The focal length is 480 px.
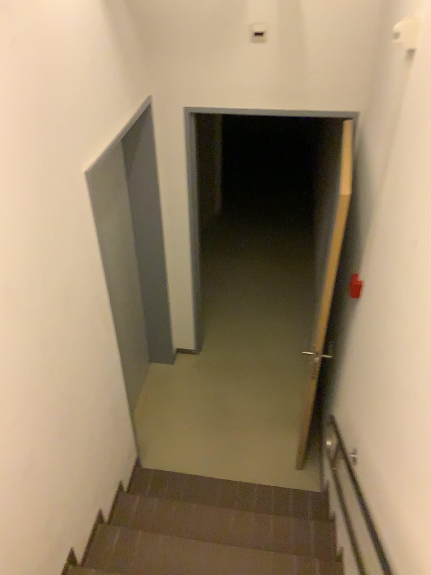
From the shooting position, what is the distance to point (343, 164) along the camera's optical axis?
2.25 m

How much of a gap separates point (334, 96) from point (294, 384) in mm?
2133

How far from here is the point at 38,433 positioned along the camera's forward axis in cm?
165

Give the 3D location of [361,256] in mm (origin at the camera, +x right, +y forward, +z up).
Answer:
(731, 2385, 126)

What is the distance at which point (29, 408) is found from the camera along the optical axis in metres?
1.57

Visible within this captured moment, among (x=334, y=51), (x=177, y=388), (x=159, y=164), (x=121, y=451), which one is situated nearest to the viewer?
(x=334, y=51)

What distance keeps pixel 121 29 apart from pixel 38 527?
2.09 m

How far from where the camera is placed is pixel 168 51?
8.57 ft

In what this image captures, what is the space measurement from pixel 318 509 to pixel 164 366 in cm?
166

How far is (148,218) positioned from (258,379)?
5.13 ft

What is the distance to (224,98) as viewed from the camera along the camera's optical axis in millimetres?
2717

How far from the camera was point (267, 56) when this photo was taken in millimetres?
2578

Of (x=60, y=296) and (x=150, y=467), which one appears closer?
(x=60, y=296)

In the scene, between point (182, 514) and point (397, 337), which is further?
point (182, 514)

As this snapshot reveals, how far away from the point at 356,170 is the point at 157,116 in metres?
1.20

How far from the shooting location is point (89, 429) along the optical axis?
85.2 inches

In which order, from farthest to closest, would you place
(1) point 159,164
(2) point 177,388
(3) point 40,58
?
(2) point 177,388, (1) point 159,164, (3) point 40,58

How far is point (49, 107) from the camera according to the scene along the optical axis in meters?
1.56

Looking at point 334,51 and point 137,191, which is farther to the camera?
point 137,191

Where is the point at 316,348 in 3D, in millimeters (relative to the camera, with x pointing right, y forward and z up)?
(546, 2564, -357)

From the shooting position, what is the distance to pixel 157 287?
349 centimetres

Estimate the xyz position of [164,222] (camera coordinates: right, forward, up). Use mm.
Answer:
(-339, 3207, 395)

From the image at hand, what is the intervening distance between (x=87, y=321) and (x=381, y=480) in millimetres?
1284
